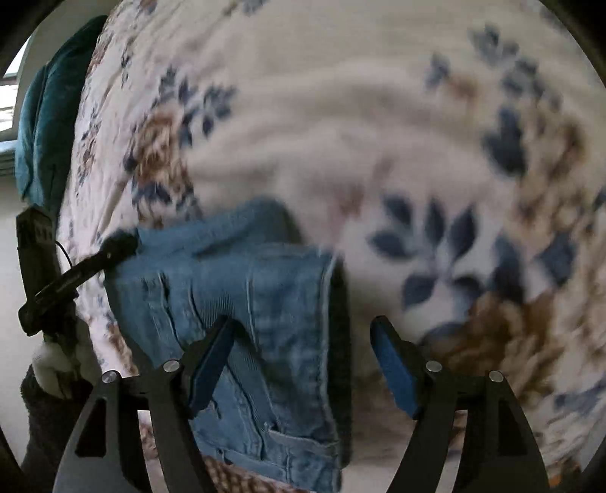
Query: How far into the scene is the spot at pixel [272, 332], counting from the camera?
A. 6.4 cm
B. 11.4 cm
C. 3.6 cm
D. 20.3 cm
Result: B.
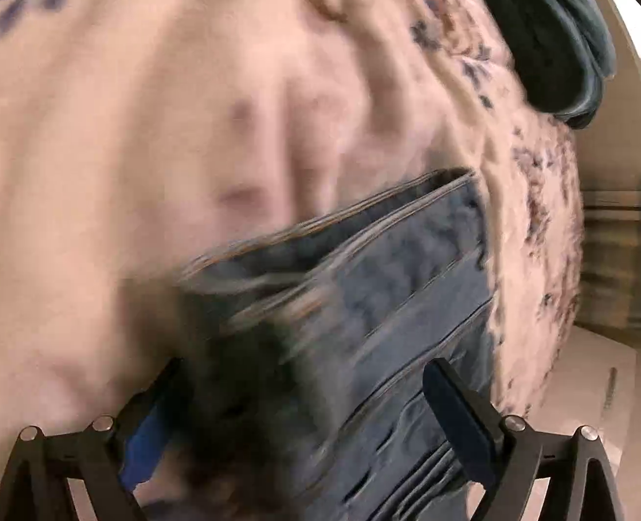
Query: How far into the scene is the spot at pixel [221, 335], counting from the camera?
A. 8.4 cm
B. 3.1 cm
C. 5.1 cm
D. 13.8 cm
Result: A.
